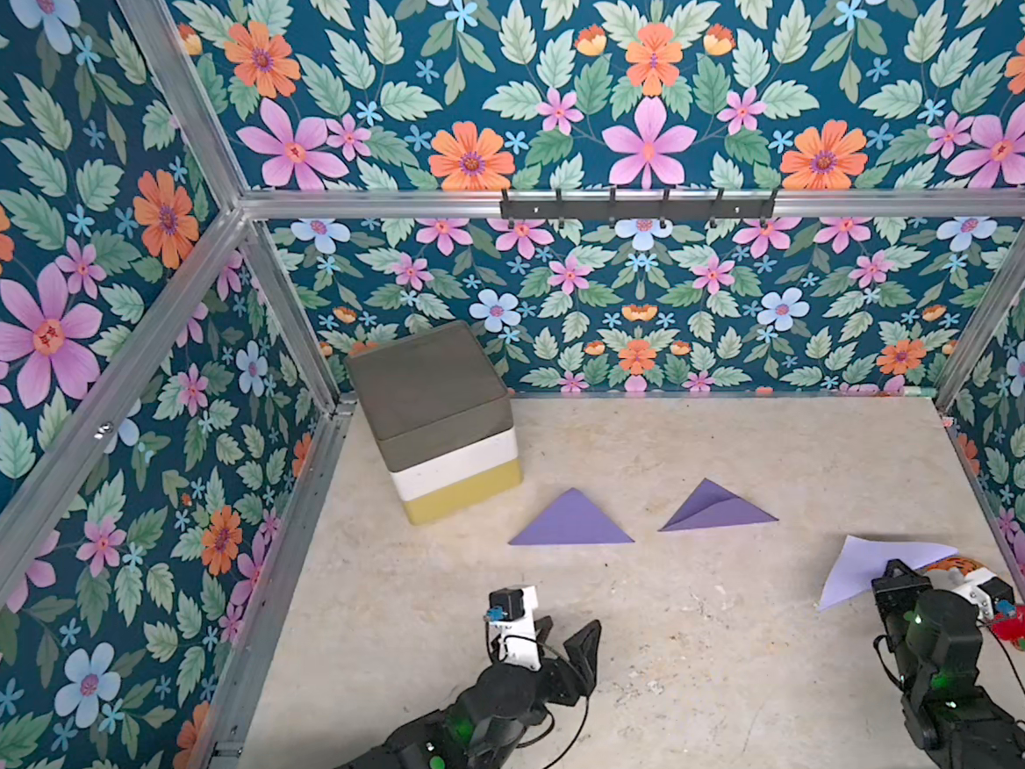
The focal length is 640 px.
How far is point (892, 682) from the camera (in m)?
0.729
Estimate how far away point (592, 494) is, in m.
1.086
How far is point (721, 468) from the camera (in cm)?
112.5
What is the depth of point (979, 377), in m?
1.164
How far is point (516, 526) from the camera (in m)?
1.046
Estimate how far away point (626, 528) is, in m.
1.044
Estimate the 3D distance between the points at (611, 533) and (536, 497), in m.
0.140
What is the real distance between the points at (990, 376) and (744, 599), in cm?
61.4
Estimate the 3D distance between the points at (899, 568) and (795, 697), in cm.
22.3
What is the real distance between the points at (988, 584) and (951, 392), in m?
0.576
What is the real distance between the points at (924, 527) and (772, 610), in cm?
30.9
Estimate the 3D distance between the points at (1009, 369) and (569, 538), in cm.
79.5
